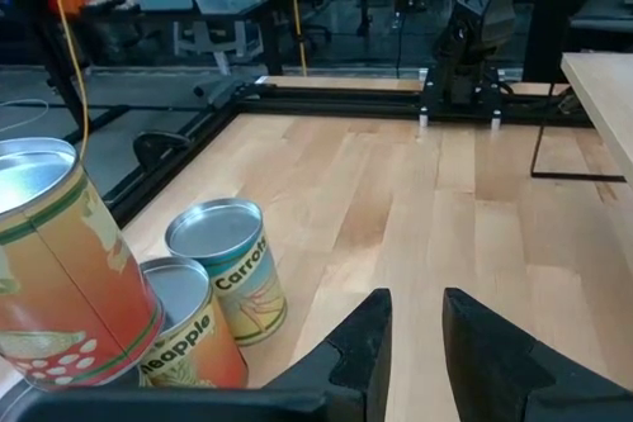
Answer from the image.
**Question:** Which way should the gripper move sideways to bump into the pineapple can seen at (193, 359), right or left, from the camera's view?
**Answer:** left

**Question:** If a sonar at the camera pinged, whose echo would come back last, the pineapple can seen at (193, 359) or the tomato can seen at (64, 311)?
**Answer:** the pineapple can

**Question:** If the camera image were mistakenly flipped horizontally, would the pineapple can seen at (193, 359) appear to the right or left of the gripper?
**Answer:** right

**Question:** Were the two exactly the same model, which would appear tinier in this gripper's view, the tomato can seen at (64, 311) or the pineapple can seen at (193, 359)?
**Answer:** the pineapple can

